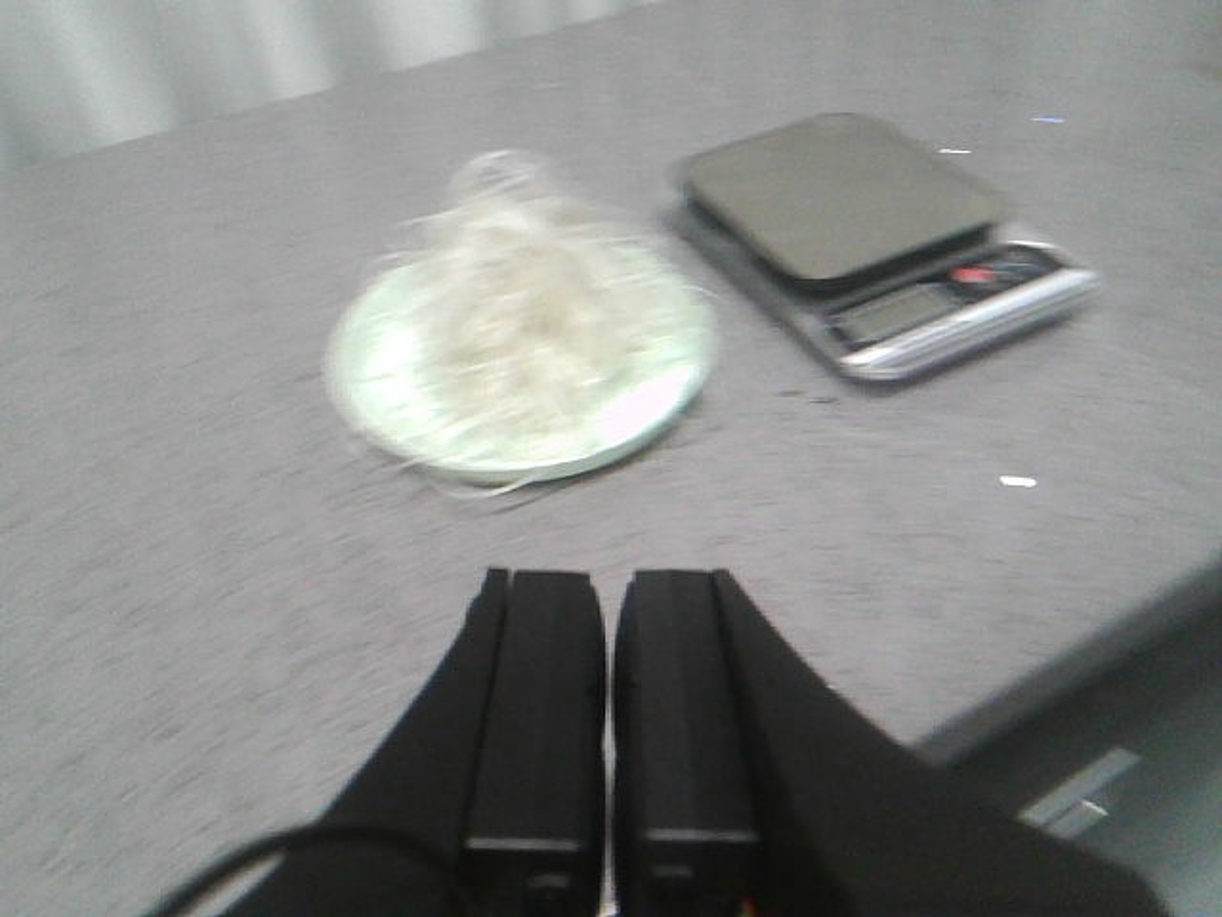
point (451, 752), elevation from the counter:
22.9 cm
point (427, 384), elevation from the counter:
2.8 cm
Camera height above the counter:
30.2 cm
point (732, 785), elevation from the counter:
22.4 cm
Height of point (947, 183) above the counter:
3.6 cm
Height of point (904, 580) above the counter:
0.0 cm
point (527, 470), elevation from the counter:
1.7 cm
